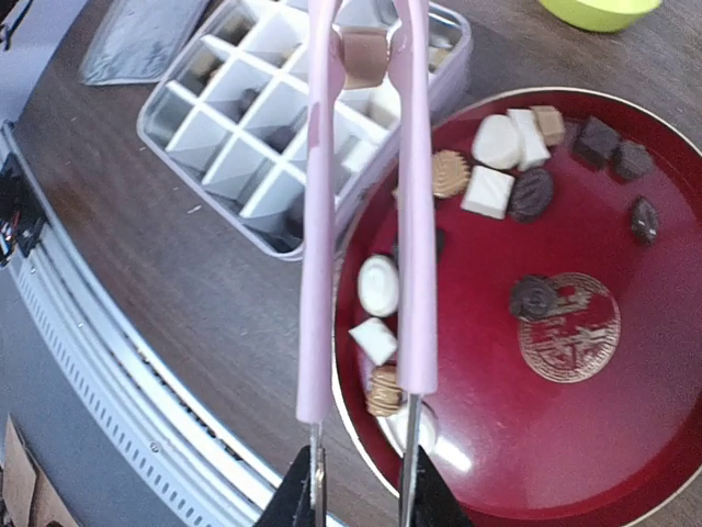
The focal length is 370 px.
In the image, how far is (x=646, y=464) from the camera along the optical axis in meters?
0.181

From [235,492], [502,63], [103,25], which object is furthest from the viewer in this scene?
[103,25]

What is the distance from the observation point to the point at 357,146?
0.810 feet

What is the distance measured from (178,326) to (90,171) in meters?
0.214

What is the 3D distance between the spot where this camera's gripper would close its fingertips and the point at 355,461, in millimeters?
171

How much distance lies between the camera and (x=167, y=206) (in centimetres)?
29.2

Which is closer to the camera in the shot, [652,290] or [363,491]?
[652,290]

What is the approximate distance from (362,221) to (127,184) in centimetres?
24.6

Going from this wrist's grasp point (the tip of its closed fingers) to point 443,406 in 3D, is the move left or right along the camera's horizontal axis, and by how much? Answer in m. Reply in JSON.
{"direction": "right", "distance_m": 0.054}

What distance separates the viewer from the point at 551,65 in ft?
0.724

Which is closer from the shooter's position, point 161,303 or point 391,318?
point 391,318

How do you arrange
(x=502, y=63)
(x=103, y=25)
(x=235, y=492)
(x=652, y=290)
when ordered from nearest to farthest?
(x=652, y=290) < (x=502, y=63) < (x=235, y=492) < (x=103, y=25)

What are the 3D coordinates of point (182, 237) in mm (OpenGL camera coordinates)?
(-144, 19, -285)

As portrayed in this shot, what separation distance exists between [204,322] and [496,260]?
21.9 centimetres

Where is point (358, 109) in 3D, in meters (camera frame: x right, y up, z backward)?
(0.001, 0.098, -0.227)

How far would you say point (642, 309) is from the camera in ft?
0.636

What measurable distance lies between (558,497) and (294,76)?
34.0 cm

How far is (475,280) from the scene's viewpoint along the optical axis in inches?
8.83

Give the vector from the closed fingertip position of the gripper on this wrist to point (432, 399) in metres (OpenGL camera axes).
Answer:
(0.047, -0.034, -0.133)

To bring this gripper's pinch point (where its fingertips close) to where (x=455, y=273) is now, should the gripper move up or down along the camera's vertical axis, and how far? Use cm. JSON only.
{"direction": "up", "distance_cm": 4.6}

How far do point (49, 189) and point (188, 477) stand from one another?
376mm

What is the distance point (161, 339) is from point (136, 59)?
299mm

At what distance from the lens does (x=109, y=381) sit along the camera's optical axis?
297 millimetres

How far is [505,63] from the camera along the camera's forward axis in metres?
0.229

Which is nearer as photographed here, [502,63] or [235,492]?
[502,63]

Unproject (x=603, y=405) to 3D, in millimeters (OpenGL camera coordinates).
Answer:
(164, -96, -196)

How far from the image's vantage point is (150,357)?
288mm
